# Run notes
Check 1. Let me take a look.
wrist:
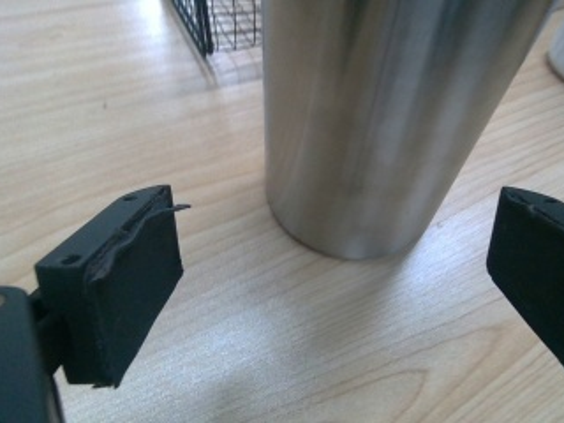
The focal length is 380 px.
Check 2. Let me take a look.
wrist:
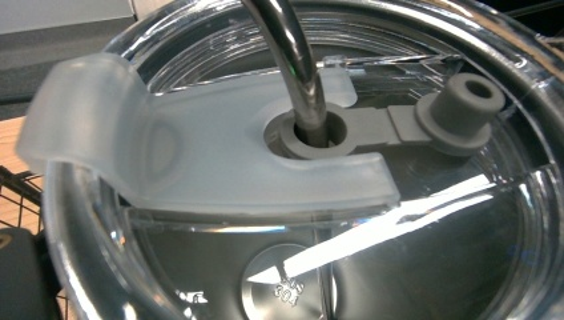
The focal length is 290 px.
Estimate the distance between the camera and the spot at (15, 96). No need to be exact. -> 1166 millimeters
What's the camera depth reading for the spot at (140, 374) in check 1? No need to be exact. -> 148 millimeters
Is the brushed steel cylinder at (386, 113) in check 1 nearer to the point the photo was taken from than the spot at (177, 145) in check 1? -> yep
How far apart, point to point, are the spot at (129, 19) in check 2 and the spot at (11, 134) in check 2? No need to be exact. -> 1461 millimeters
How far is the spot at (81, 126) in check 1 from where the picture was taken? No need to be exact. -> 227 millimeters
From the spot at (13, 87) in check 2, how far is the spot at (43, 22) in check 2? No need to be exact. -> 356 millimeters
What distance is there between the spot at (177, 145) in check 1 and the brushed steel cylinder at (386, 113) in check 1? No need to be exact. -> 142 millimeters
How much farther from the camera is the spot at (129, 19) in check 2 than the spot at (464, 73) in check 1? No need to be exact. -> 1330 millimeters
